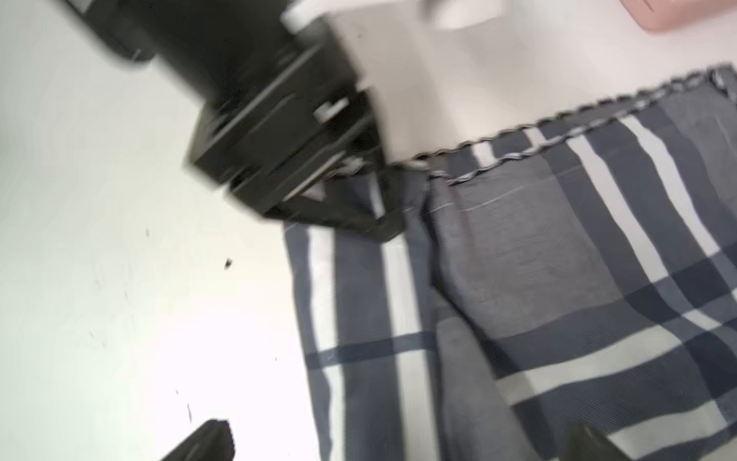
<question>Work out which of pixel column 641, row 184 and pixel column 231, row 31 is closer to the camera.</question>
<answer>pixel column 231, row 31</answer>
<question>I want the one farther from the camera, pixel column 224, row 179 or pixel column 98, row 409.</question>
<answer>pixel column 98, row 409</answer>
<question>how about pixel column 122, row 347, is it farther than 160 mm from the camera
True or false?</question>
<answer>true</answer>
<question>Where along the depth axis is pixel column 362, row 215, counting from the camera?</question>
<answer>around 191 mm</answer>
<question>How far does pixel column 511, row 392 lie from the point of view of this shot?</question>
<answer>around 189 mm</answer>
